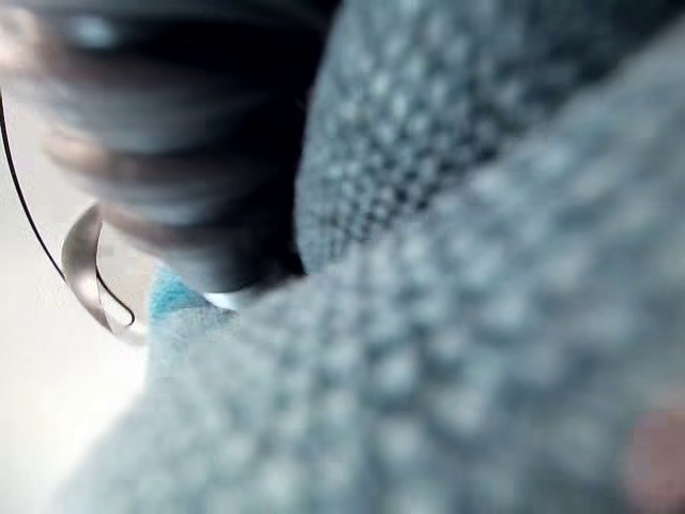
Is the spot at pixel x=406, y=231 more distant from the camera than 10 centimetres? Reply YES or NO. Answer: NO
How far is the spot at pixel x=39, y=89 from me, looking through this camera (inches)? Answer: 2.3 inches
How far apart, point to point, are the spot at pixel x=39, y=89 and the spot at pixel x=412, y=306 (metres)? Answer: 0.079 metres
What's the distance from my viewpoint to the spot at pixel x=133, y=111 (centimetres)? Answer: 5.5 centimetres
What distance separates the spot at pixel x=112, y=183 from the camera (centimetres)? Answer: 7.2 centimetres
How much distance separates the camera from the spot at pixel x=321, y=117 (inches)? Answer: 2.5 inches
